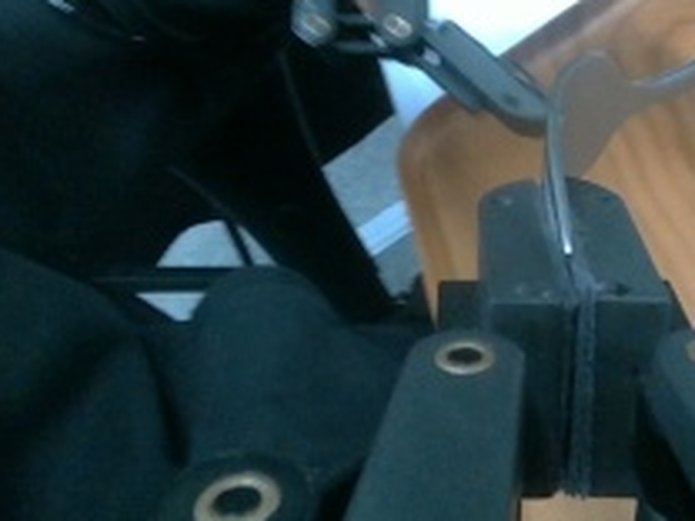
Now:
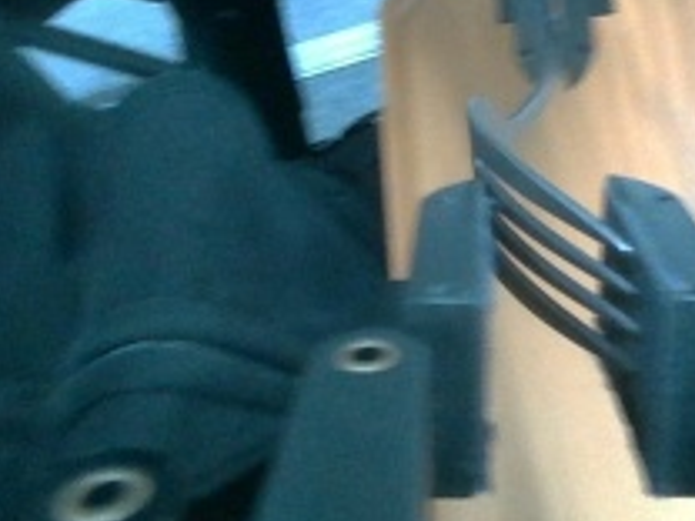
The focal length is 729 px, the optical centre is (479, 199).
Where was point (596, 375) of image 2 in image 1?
hidden
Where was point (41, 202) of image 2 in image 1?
[143, 415]
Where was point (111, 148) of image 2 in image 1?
[193, 351]
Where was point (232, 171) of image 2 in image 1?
[298, 342]
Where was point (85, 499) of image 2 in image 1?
on the gripper
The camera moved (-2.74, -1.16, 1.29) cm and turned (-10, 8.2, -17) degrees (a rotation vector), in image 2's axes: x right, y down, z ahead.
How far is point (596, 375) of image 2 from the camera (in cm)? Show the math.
In image 1: hidden, so can't triangulate
Depth by eye ≈ 21.1 cm
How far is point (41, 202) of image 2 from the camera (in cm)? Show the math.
In image 1: (143, 415)
Lens distortion: small
Without the rotation = (143, 415) rotated by (10, -8.2, 17) degrees = (-16, 168)
Parallax in x = -16 - 41 = -57 px
Pixels from centre = -16 - 479 = -495 px
Depth = (focal length × move right - pixels from centre × move ahead) / parallax = (729 × (-2.74) - (-495) × 1.29) / (-57) = (-1997.46 - (-638.55)) / (-57) = -1358.91 / (-57) = 23.8 cm
